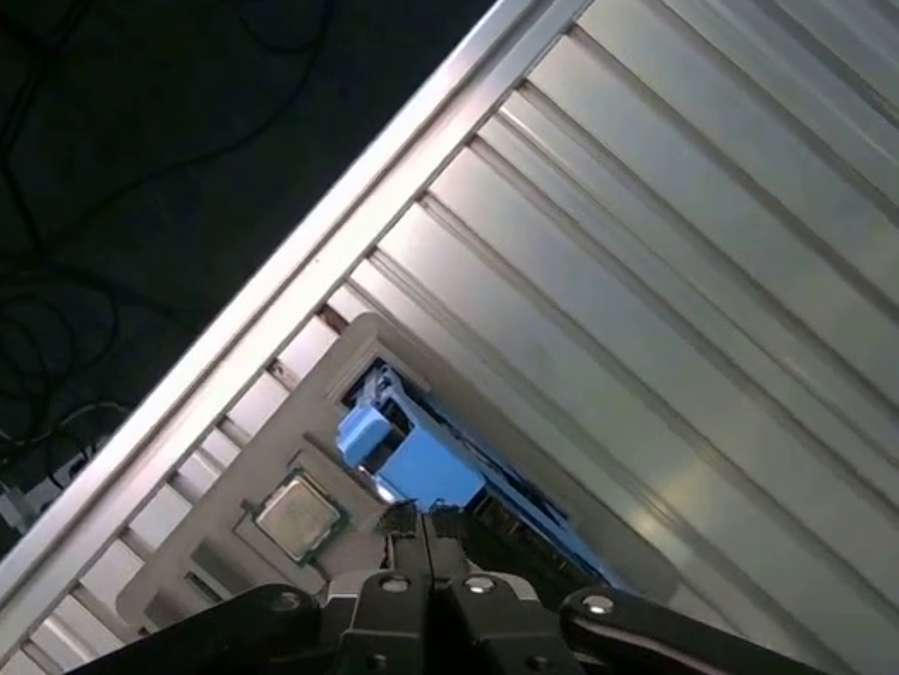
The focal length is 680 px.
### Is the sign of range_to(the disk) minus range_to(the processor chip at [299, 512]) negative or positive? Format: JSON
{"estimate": "negative"}

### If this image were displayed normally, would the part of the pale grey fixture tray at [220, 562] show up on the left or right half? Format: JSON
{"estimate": "left"}

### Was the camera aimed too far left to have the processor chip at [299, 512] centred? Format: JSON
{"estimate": "no"}

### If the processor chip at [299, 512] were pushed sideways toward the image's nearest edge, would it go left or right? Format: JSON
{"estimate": "left"}

